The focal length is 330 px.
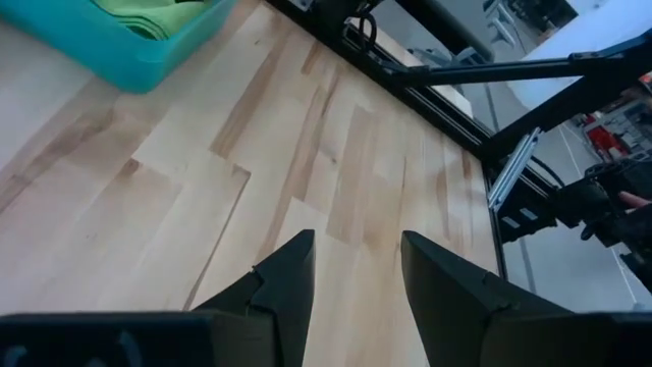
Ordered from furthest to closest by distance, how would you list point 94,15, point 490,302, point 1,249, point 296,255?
point 94,15 > point 1,249 > point 296,255 > point 490,302

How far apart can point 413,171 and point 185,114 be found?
29.7cm

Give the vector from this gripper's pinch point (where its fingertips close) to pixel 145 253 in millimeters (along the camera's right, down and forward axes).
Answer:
(-135, 26, 113)

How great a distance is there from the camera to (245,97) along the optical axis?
346mm

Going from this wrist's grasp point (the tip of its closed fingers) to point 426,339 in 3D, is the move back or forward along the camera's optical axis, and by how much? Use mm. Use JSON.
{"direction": "back", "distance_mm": 23}

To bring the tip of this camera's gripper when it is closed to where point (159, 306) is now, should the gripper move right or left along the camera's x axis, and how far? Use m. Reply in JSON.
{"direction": "left", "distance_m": 0.120}

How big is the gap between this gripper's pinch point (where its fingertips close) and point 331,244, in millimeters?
210

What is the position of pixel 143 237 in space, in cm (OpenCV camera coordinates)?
(-12.9, 3.5, 22.7)

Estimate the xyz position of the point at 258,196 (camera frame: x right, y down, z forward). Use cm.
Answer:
(-6.3, 0.9, 29.6)

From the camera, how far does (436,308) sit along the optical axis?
7.9 centimetres

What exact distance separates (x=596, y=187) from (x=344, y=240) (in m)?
0.575

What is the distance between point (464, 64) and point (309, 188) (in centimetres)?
33.0

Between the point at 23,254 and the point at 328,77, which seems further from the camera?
the point at 328,77

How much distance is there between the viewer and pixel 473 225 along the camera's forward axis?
18.74 inches

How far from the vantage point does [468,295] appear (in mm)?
64

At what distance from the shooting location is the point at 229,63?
35.6 centimetres

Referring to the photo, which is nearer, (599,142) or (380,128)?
(380,128)

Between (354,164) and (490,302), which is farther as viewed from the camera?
(354,164)

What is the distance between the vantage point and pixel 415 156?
0.478 meters

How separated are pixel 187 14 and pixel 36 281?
224 millimetres

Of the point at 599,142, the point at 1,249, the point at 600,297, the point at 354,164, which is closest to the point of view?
the point at 1,249

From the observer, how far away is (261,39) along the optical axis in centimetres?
40.9

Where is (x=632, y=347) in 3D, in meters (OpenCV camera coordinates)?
(0.033, 0.017, 0.036)

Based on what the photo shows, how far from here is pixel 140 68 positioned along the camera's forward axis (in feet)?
0.853

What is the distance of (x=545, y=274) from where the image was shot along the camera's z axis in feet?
7.508

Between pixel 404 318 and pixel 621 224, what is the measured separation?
0.511 metres

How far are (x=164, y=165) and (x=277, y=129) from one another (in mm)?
124
